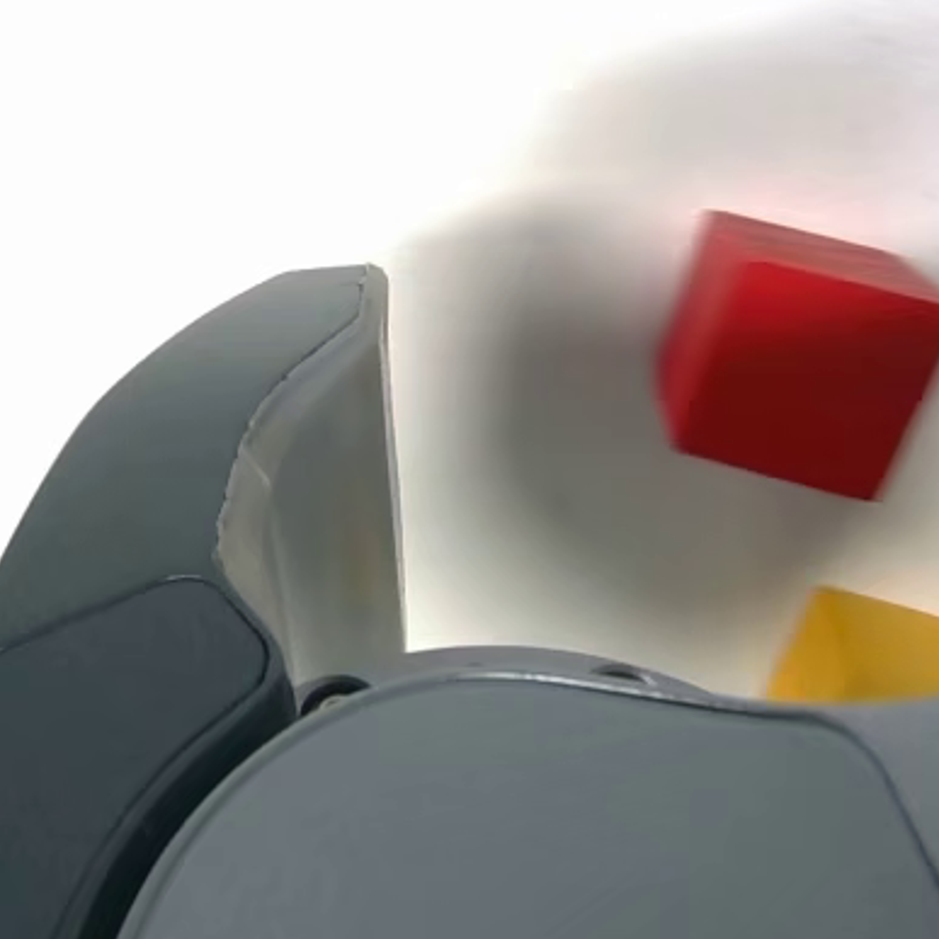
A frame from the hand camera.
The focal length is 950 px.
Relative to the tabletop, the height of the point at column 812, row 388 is 4 centimeters.
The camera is 21 centimeters above the tabletop.
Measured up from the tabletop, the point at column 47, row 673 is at 16 centimeters.
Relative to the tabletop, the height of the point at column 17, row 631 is 15 centimeters.
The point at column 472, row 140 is 0 centimeters above the tabletop.
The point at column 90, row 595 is 15 centimeters above the tabletop.
